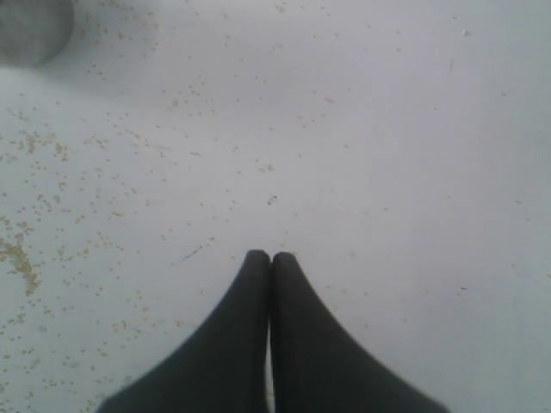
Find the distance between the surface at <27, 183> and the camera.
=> roughly 287 mm
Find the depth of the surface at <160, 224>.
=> roughly 288 mm
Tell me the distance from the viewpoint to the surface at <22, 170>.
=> roughly 288 mm
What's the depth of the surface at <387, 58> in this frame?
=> roughly 315 mm
